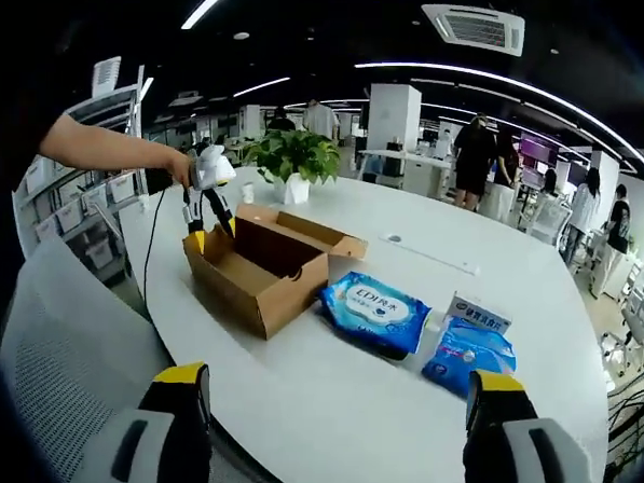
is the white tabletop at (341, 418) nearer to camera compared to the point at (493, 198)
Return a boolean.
True
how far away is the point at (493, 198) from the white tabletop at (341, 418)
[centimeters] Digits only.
295.1
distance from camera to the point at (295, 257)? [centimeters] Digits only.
43.9
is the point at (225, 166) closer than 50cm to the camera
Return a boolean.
True
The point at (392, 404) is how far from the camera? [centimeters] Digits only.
22.4
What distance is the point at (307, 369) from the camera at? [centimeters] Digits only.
27.9
